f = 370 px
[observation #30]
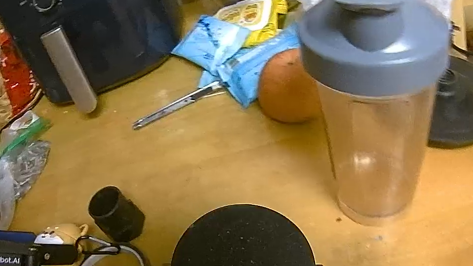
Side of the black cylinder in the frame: left.
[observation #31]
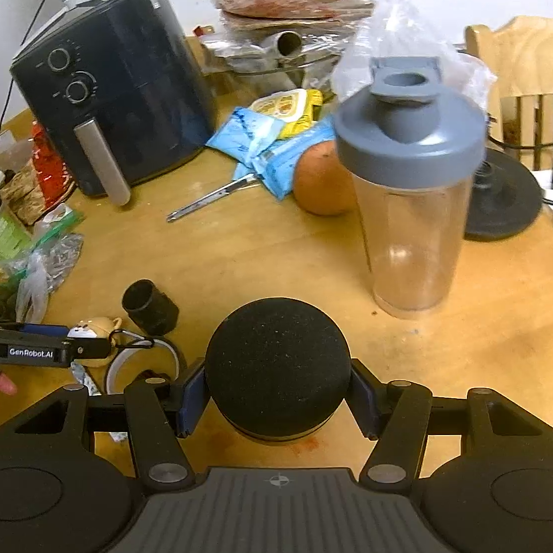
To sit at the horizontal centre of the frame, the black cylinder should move right.
